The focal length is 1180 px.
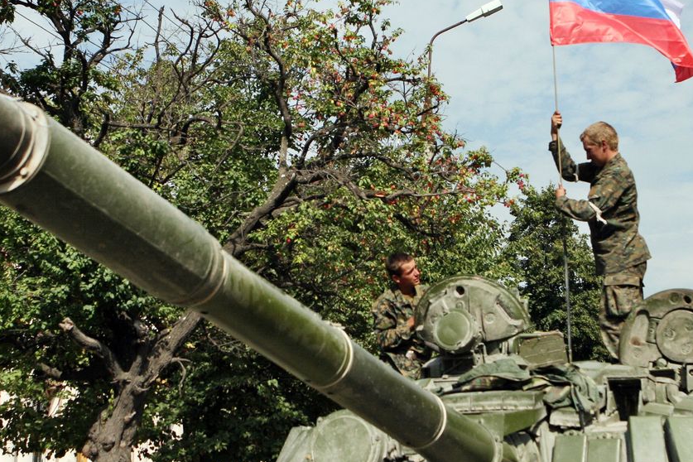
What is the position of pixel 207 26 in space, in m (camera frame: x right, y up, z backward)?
(-2.52, 3.71, -21.27)

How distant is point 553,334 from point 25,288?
10.4 m

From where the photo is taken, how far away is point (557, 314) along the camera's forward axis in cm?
3889

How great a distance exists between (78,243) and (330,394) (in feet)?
7.11

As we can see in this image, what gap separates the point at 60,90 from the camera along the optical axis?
19.4 meters

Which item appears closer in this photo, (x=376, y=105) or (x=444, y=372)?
(x=444, y=372)

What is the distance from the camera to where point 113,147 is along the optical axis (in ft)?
66.5

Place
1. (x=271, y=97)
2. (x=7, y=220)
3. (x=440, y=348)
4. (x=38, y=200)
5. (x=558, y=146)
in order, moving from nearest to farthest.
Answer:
(x=38, y=200) → (x=440, y=348) → (x=558, y=146) → (x=7, y=220) → (x=271, y=97)

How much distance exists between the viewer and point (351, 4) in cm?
2146

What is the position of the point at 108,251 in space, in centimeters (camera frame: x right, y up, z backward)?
(-97, -8, -482)

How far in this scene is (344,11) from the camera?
2151 cm

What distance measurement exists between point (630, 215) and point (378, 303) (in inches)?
102

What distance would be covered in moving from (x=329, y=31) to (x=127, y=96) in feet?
32.2

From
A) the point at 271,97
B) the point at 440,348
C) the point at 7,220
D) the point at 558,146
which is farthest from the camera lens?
the point at 271,97

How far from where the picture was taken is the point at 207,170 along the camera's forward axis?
22061 mm

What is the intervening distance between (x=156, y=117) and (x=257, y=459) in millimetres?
7227

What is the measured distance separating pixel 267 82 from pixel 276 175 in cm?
283

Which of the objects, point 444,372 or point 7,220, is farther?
point 7,220

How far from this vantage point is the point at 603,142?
11.4 metres

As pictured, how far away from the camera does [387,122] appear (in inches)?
822

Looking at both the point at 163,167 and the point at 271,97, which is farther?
the point at 271,97

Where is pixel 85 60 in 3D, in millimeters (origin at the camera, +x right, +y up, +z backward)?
(-4251, 2774, -19185)

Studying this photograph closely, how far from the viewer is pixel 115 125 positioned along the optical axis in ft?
64.5
